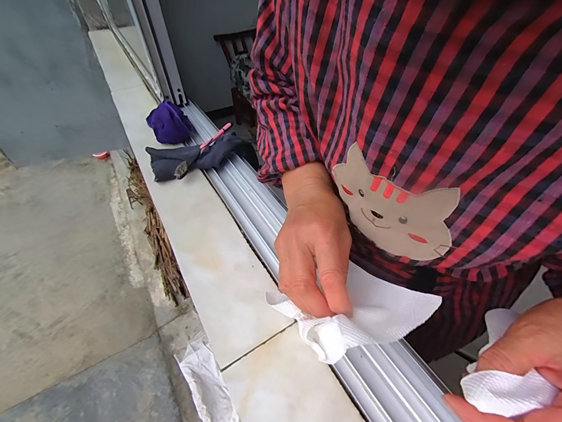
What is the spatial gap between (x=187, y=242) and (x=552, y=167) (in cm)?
36.0

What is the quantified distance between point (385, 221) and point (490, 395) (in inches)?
5.29

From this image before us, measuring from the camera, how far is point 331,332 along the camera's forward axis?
0.204m

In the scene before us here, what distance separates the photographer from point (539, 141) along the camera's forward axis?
14.2 centimetres

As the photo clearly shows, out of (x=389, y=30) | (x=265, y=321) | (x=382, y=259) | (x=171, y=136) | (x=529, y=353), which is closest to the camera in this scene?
(x=389, y=30)

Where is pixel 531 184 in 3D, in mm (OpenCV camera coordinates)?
(157, -17, 160)

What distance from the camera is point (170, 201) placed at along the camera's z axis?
407 mm

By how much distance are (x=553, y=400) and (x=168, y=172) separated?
49.1cm

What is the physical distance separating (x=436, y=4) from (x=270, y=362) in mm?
294

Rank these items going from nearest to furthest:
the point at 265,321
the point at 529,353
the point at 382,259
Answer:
the point at 529,353 → the point at 265,321 → the point at 382,259

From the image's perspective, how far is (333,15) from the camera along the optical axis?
0.635 ft

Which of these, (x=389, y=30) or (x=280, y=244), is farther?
(x=280, y=244)

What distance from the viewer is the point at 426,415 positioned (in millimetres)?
222

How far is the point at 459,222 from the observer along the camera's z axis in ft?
0.621

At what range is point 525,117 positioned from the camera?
14.0cm

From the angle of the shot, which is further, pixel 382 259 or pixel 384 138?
pixel 382 259

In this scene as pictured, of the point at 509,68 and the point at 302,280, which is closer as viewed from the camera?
the point at 509,68

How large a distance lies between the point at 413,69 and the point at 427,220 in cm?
11.1

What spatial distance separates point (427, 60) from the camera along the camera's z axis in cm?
14.5

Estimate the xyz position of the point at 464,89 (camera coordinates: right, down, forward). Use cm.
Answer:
(10.4, -6.8, 14.5)

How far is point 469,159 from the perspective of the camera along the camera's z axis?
160 mm

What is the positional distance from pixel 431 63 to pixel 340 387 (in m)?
0.265

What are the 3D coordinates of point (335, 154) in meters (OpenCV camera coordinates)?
(0.052, -0.054, 0.243)
